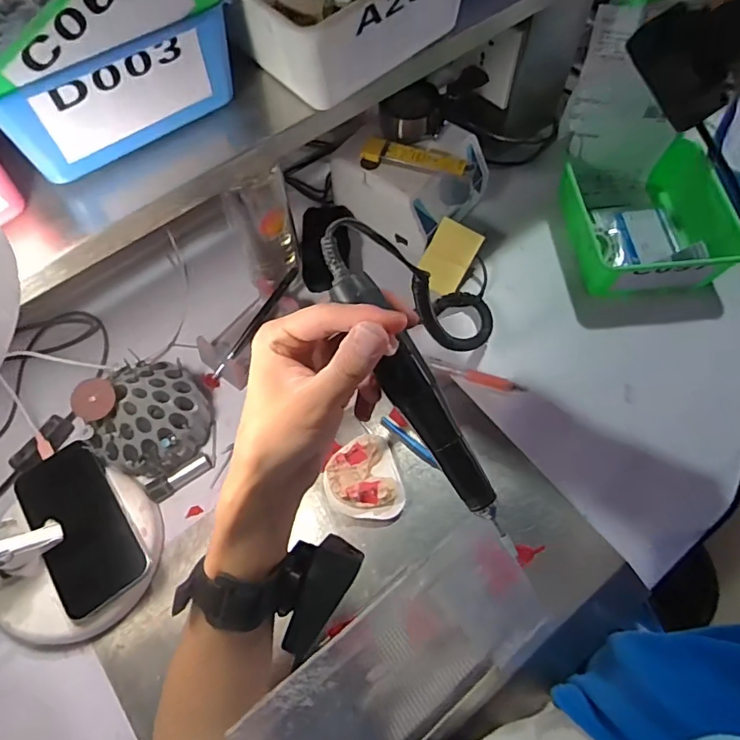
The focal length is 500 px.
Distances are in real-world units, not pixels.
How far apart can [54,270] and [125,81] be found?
11.7 cm

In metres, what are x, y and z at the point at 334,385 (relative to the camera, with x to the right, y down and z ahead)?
(-0.017, 0.008, 0.247)

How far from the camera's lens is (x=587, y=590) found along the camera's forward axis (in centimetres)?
44.4

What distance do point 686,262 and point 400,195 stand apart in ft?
0.960

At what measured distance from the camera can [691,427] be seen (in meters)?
0.471

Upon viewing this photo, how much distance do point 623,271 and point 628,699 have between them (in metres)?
0.392

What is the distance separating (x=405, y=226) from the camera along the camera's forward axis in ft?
1.798

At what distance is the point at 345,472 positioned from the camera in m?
0.452

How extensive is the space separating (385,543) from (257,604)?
0.573ft

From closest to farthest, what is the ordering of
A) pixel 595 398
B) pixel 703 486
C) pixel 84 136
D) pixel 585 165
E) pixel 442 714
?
pixel 84 136
pixel 442 714
pixel 703 486
pixel 595 398
pixel 585 165

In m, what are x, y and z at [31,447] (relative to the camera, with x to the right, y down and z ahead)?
(-0.321, 0.073, 0.476)

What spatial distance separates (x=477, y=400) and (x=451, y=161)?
0.248 m

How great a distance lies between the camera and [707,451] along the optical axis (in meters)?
0.462

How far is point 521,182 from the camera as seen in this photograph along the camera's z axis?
61.9 centimetres

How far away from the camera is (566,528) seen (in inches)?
18.12

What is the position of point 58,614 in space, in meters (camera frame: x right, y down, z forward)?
(-0.252, 0.198, 0.407)

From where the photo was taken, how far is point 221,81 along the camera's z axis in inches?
12.90

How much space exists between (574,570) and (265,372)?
1.142 ft

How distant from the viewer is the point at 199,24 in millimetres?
289

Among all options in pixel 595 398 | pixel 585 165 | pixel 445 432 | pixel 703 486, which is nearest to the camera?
pixel 445 432

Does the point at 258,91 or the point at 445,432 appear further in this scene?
the point at 258,91

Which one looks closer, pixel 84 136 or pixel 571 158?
pixel 84 136

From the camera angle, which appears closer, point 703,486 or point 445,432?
point 445,432
